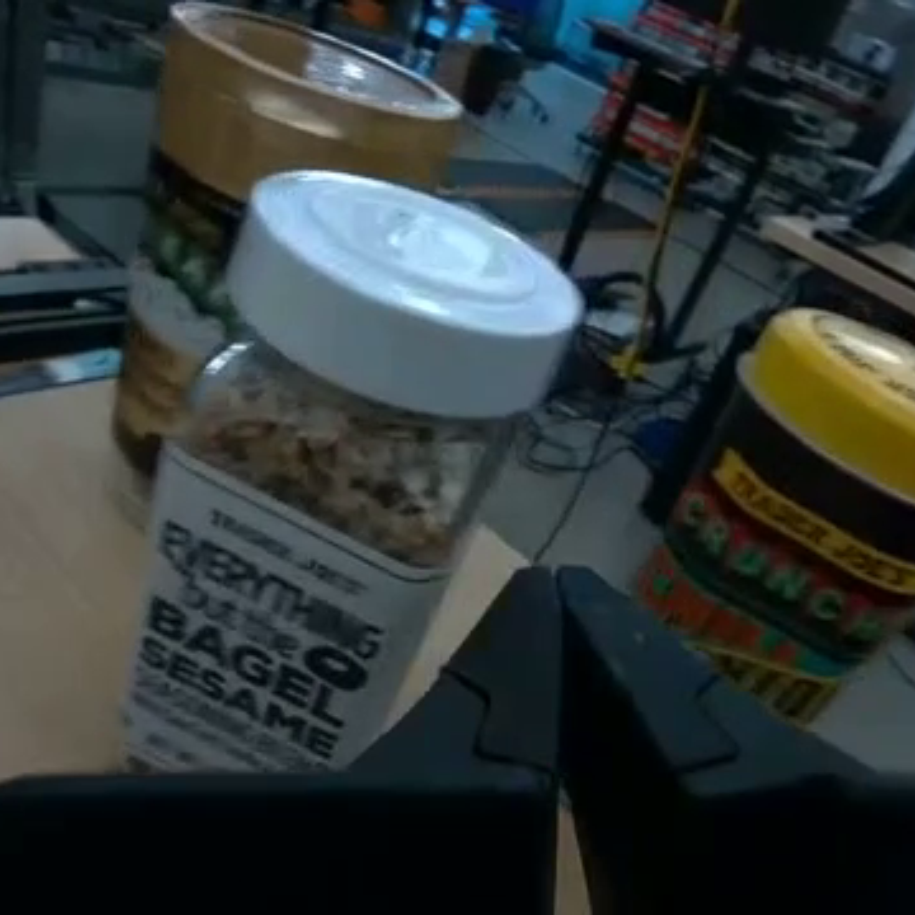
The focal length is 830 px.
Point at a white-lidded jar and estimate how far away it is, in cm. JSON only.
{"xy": [331, 458], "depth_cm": 10.4}
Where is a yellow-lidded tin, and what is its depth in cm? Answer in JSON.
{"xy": [873, 458], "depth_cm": 12.1}
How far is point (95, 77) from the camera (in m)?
2.644
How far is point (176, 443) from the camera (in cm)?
11.0
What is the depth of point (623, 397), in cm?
255.1
